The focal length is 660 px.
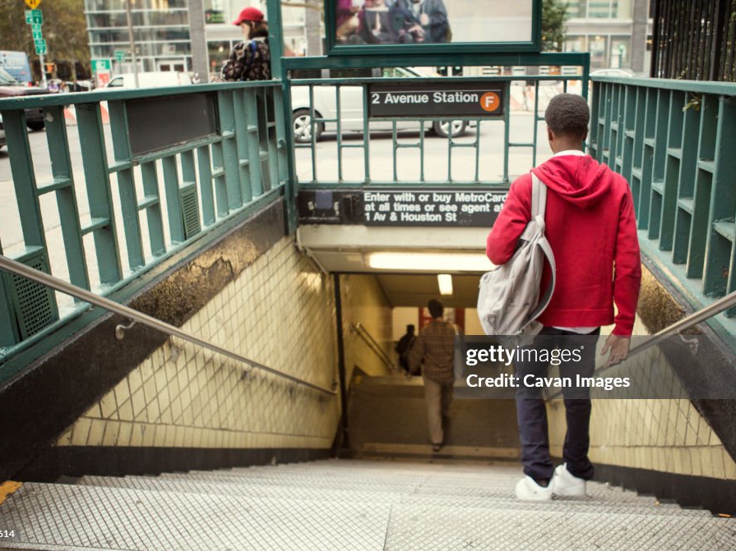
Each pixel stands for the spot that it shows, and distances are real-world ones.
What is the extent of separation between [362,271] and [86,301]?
517 cm

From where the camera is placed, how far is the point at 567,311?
9.13 feet

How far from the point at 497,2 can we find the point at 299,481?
3853mm

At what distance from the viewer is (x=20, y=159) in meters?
2.62

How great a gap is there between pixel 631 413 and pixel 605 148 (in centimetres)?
217

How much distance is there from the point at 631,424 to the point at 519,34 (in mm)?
3067

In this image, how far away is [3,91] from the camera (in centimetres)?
1676

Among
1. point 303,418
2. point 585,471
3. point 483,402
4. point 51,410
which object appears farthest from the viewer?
point 483,402

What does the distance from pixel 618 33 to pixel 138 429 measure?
35.6 metres

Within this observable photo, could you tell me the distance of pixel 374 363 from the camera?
12.2 m

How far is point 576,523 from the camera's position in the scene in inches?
90.7

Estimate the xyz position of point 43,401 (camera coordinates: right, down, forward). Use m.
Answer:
(-1.26, 0.49, 2.56)

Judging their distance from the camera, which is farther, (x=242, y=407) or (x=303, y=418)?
(x=303, y=418)

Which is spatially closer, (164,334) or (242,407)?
(164,334)

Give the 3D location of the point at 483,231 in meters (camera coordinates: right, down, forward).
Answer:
(1.04, -0.40, 5.95)

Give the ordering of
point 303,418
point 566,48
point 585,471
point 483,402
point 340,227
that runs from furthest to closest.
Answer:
point 566,48, point 483,402, point 303,418, point 340,227, point 585,471

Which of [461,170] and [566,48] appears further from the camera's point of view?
[566,48]

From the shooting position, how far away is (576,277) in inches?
108

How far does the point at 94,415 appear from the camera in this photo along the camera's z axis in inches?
116

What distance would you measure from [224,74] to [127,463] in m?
3.80

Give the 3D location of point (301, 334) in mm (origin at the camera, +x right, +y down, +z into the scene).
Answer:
(-723, 643, 7168)

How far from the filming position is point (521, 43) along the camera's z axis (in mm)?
5177

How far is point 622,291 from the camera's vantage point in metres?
2.69
